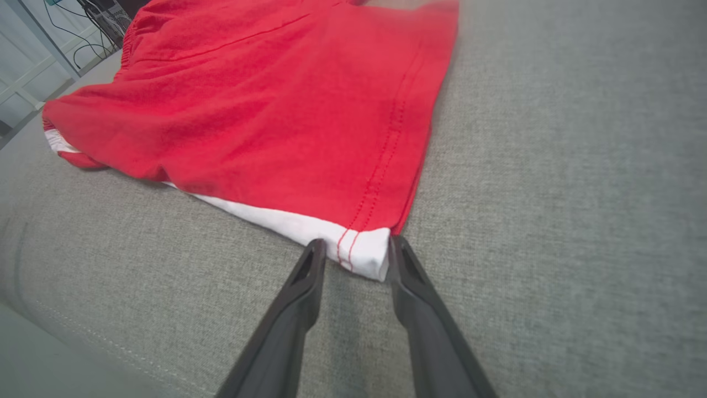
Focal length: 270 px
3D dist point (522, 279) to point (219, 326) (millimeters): 126
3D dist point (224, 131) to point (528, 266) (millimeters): 175
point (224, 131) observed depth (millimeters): 169
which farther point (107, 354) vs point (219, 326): point (107, 354)
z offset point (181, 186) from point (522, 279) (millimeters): 69
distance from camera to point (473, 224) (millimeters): 102
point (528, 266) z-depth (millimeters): 91
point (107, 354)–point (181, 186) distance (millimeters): 102
